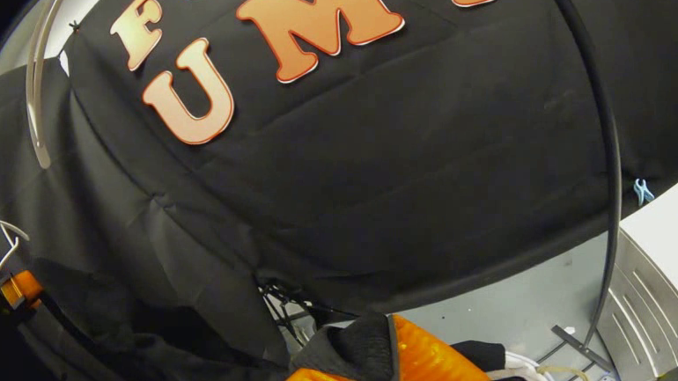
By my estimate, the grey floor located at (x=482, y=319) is 35.2 inches from the camera.
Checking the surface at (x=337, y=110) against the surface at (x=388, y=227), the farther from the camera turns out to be the surface at (x=388, y=227).
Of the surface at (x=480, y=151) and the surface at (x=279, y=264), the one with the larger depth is the surface at (x=279, y=264).
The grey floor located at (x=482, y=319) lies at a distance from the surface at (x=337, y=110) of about 39.8 inches.
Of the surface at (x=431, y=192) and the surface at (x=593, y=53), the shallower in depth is the surface at (x=593, y=53).
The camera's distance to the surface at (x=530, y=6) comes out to 19.6 inches.
